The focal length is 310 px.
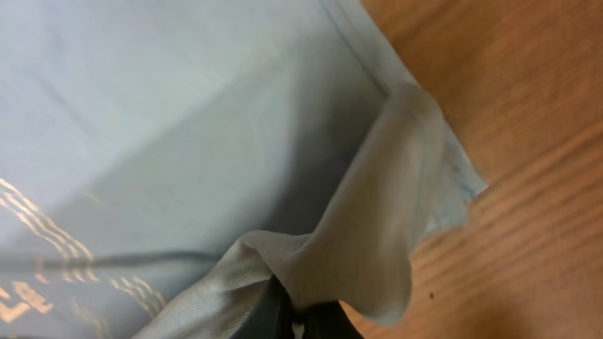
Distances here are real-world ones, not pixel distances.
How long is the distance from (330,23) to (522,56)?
0.09 metres

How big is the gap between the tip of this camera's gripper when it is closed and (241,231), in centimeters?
11.2

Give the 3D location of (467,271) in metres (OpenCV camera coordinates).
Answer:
(0.105, 0.064, 0.189)

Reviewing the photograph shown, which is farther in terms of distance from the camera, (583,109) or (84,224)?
(84,224)

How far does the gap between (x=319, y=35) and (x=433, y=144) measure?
3.12 inches

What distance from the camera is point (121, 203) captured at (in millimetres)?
205

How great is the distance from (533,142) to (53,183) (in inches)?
11.55

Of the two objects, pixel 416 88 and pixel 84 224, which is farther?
pixel 84 224

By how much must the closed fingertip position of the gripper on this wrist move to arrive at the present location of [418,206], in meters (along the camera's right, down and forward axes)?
(0.066, -0.014, 0.073)

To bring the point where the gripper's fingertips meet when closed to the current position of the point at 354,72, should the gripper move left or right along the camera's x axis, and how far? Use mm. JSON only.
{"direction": "right", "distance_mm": 28}

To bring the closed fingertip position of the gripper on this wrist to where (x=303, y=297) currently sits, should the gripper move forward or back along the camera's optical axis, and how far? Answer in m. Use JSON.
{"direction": "back", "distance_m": 0.023}

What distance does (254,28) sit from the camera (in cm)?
15.2

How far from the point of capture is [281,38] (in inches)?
5.98

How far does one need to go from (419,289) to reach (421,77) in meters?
0.14

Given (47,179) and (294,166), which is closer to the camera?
(294,166)

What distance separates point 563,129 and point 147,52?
0.22 metres

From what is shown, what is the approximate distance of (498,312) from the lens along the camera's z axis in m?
0.20

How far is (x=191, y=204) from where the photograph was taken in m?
0.20

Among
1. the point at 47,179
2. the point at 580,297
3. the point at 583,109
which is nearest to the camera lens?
the point at 583,109

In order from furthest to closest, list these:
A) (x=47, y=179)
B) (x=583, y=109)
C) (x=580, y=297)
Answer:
(x=47, y=179) → (x=580, y=297) → (x=583, y=109)

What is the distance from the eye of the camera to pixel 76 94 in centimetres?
18.0

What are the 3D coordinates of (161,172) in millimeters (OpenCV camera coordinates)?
(-86, 3, 192)

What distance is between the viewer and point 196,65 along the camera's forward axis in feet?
0.53

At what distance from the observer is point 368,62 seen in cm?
15.1

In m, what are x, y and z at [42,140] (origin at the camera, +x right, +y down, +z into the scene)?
(-0.165, -0.018, 0.195)

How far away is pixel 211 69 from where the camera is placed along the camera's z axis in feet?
0.53

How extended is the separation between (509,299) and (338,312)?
0.19m
